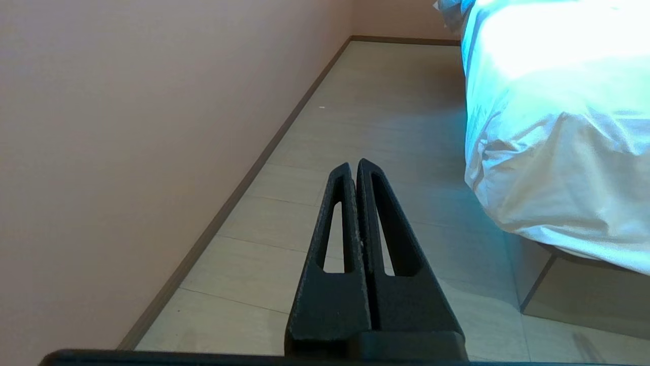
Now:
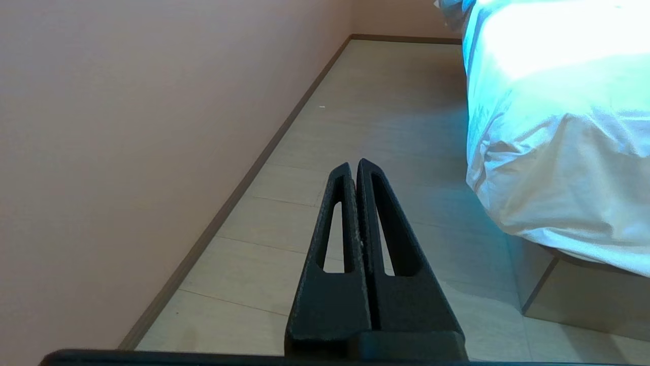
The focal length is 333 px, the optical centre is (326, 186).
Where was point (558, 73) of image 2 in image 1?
[555, 73]
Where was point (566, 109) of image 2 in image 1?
[562, 108]
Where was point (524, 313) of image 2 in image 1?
[522, 311]
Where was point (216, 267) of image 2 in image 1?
[216, 266]
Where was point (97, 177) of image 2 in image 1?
[100, 175]
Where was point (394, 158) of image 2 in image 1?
[393, 158]
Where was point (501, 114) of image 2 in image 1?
[499, 112]
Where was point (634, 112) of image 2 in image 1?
[628, 111]
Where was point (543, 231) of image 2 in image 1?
[540, 228]
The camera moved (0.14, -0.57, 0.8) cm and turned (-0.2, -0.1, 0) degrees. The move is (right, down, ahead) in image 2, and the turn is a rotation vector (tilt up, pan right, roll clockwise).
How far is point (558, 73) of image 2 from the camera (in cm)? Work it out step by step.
In image 1: (555, 73)
Lens distortion: small
With the camera's turn undone = (555, 73) rotated by (0.2, 0.1, 0) degrees = (556, 72)
Parallax in x = 556 - 558 = -2 px, too small to triangulate
Depth ≈ 51.6 cm
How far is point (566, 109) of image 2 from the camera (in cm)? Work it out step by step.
In image 1: (562, 108)
Lens distortion: small
With the camera's turn undone = (562, 108) rotated by (0.2, 0.1, 0) degrees = (563, 107)
Parallax in x = 563 - 566 = -3 px, too small to triangulate
Depth ≈ 47.8 cm
